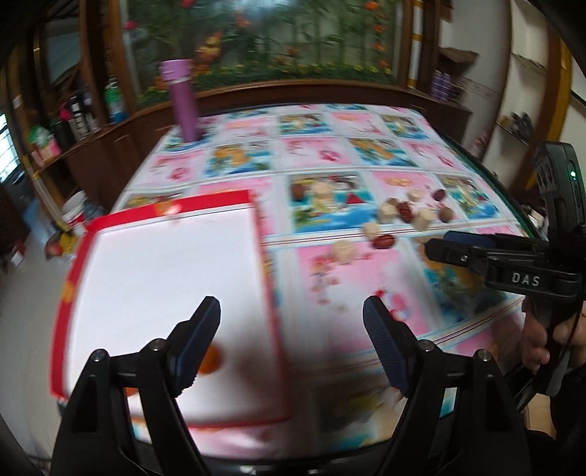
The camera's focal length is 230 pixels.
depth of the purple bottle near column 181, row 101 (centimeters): 39
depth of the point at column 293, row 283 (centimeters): 22
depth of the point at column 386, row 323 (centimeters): 8
